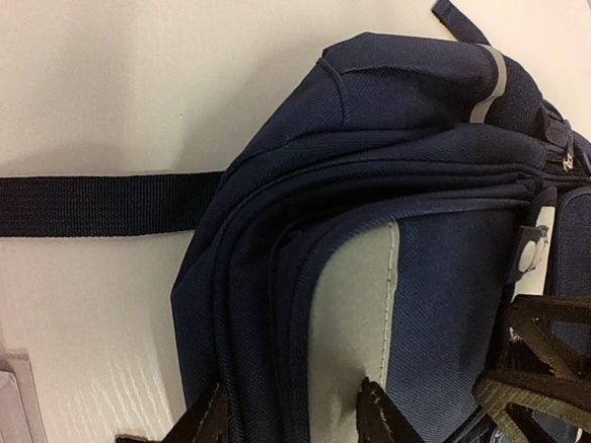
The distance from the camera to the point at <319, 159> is 10 centimetres.
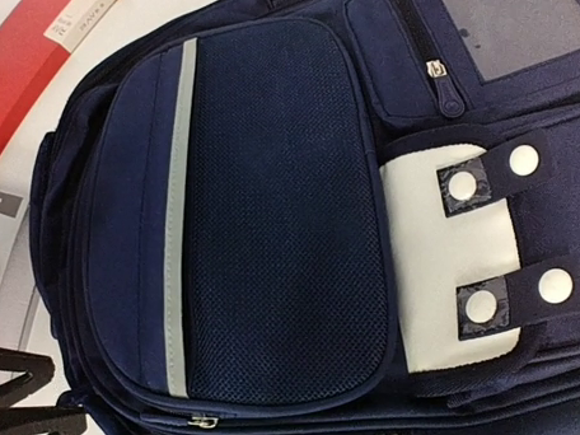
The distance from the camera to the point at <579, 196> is 18 centimetres.
